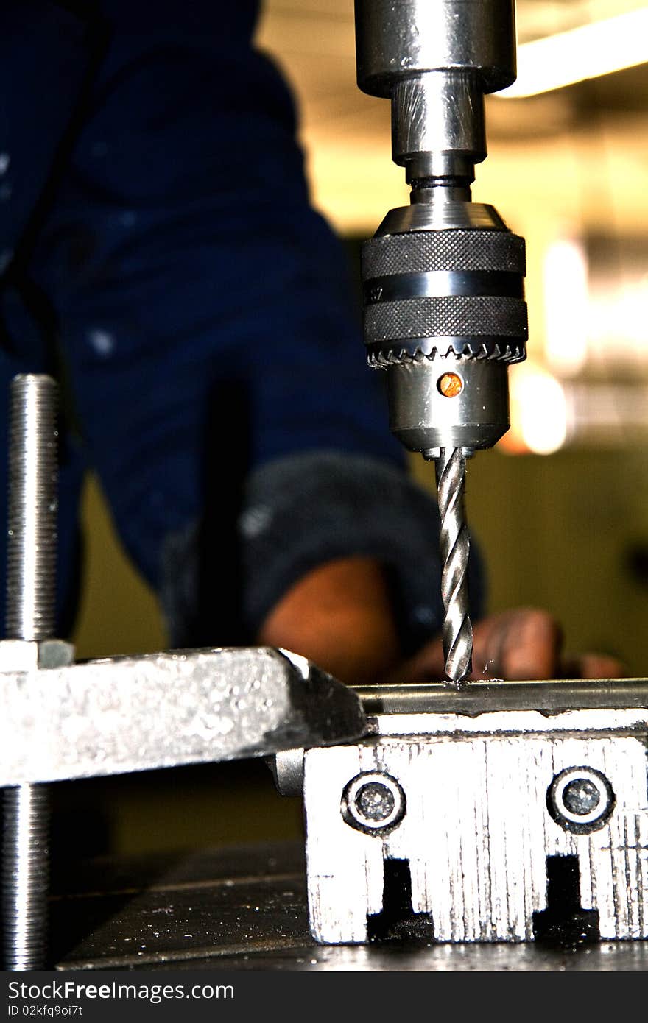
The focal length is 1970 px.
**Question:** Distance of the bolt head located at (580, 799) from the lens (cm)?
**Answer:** The depth is 55.9 cm.

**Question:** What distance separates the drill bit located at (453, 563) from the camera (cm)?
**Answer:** 61.6 cm, roughly.

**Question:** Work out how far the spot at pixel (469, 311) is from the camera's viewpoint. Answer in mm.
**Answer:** The spot at pixel (469, 311) sits about 581 mm away.

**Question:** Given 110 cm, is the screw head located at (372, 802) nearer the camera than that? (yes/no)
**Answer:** yes

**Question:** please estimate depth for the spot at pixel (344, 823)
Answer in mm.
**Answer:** Around 560 mm.

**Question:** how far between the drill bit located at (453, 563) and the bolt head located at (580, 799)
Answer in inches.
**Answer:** Best guess: 3.7 in.

